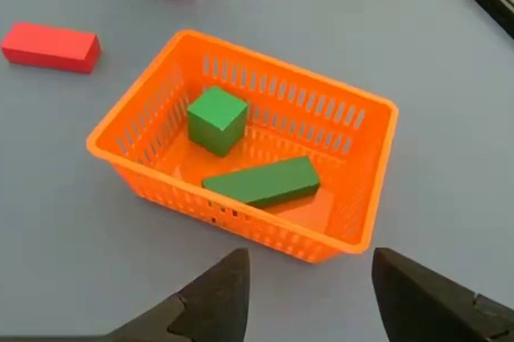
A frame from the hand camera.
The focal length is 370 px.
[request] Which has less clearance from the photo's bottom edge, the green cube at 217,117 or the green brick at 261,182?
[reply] the green brick
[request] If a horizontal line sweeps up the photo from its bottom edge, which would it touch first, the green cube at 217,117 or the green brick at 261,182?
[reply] the green brick
